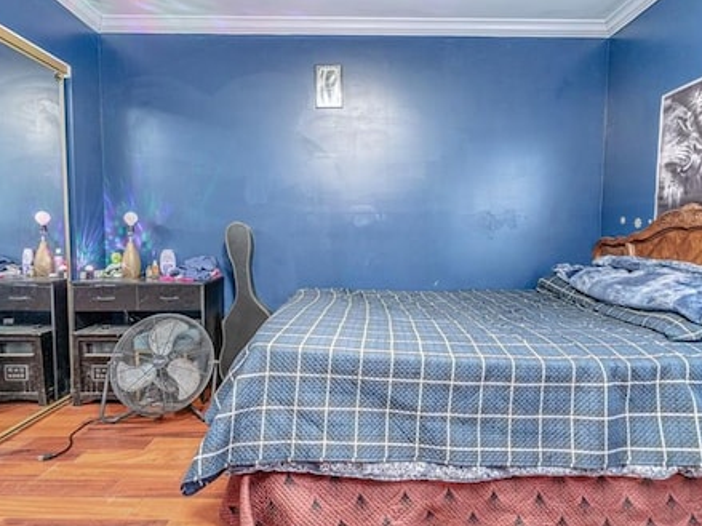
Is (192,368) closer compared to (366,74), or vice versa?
(192,368)

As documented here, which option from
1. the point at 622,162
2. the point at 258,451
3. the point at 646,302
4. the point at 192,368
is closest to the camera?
the point at 258,451

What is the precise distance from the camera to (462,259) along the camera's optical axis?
345cm

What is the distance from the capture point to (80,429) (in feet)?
8.15

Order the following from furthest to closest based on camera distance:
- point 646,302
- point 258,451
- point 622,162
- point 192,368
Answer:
point 622,162, point 192,368, point 646,302, point 258,451

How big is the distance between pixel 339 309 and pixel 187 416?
1206 millimetres

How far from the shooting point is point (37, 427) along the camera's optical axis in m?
2.51

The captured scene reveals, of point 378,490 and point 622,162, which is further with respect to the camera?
point 622,162

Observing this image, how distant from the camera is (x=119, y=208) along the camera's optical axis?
11.1 ft

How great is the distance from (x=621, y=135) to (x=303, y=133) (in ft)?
7.67

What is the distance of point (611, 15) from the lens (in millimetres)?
3118

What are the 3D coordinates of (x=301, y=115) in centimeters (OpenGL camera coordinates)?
(-38, 113, -336)

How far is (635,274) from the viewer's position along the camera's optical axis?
2.22 m

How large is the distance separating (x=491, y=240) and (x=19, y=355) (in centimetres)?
326

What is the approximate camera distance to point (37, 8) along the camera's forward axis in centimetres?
268

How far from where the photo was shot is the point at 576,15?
3.15 m

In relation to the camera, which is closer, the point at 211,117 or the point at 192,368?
the point at 192,368

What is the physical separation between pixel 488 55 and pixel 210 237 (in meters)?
2.56

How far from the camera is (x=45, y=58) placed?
2.73 metres

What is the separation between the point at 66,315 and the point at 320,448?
7.56 feet

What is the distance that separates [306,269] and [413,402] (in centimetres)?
211

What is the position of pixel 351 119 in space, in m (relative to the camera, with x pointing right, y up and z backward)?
(0.00, 1.10, -3.36)

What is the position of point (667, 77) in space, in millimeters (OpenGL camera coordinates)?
(1950, 1141, -2662)
